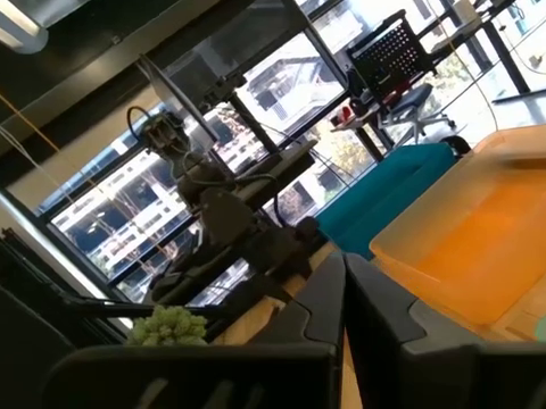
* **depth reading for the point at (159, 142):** 2.2 ft
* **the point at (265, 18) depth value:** 11.2 ft
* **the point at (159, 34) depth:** 10.6 ft
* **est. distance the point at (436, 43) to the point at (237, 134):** 5.6 ft
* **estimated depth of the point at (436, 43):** 8.6 ft
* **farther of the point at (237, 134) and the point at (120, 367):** The point at (237, 134)
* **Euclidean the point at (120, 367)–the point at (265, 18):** 12.4 ft
